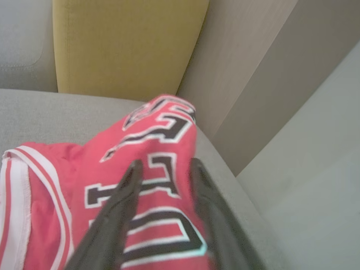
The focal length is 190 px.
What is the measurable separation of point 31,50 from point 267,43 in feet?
1.83

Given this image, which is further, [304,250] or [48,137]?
[304,250]

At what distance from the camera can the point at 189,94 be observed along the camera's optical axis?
1.696ft

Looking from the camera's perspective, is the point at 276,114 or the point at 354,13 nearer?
the point at 354,13

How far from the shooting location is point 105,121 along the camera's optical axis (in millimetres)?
304

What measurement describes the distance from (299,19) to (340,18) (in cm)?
10.5

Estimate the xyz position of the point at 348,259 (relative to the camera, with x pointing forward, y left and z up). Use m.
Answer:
(0.404, -0.381, -0.279)

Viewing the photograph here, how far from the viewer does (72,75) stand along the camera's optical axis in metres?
0.39

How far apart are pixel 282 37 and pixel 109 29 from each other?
31.1 cm

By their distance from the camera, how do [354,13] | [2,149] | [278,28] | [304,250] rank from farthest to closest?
[304,250], [354,13], [278,28], [2,149]

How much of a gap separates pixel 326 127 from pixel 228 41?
0.32m

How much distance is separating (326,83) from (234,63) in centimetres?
25.5

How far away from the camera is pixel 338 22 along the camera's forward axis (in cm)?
36.5

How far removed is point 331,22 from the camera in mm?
357

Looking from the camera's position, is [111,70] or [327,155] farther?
[327,155]

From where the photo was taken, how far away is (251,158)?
2.008ft

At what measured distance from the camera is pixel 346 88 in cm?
44.4

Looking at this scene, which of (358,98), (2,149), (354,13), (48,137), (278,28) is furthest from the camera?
(358,98)

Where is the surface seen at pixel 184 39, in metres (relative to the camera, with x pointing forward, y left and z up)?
(0.438, -0.010, 0.216)

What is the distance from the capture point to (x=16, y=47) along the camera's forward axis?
1.435 feet

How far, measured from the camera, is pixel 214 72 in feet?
1.46

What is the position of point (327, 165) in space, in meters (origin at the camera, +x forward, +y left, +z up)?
(0.464, -0.356, -0.074)

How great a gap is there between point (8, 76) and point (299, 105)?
712 mm
